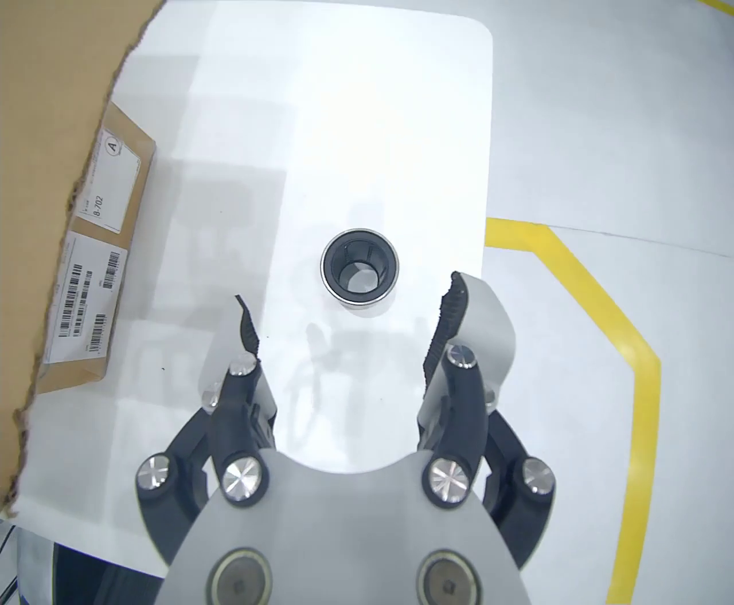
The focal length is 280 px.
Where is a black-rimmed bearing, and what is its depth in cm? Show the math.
Position in the image: (355, 251)
Opposite edges: (343, 232), (375, 302)
Size in pixels = sqrt((375 - 343)^2 + (302 - 232)^2) = 77 px
Physical size: about 5.0 cm
Distance from the camera = focal length * physical size / size in pixels = 280 * 5.0 / 77 = 18.2 cm
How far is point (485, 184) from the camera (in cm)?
24.7
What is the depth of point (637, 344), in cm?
76.6
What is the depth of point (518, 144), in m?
0.889
